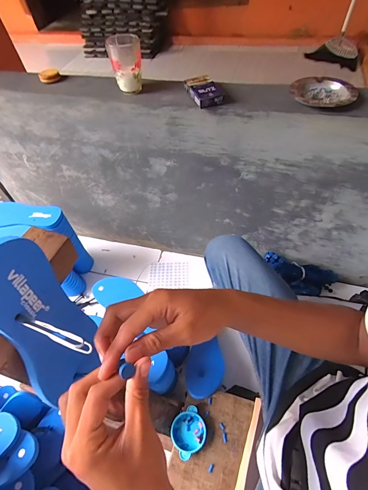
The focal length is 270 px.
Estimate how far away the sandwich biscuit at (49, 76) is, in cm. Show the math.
Edges: (38, 76), (61, 76)
Actual size ~ 5.5 cm
Size in the image = 61 - 38 = 23 px
Depth = focal length * actual size / size in the image = 270 * 5.5 / 23 = 64.6 cm
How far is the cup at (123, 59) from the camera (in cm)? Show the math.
Edges: (121, 34), (127, 93)
Actual size ~ 12.7 cm
Size in the image = sqrt((127 - 121)**2 + (93 - 34)**2) = 59 px
Depth = focal length * actual size / size in the image = 270 * 12.7 / 59 = 58.1 cm
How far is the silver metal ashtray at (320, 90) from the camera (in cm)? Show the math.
Edges: (290, 92), (358, 92)
Actual size ~ 13.0 cm
Size in the image = 358 - 290 = 68 px
Depth = focal length * actual size / size in the image = 270 * 13.0 / 68 = 51.6 cm
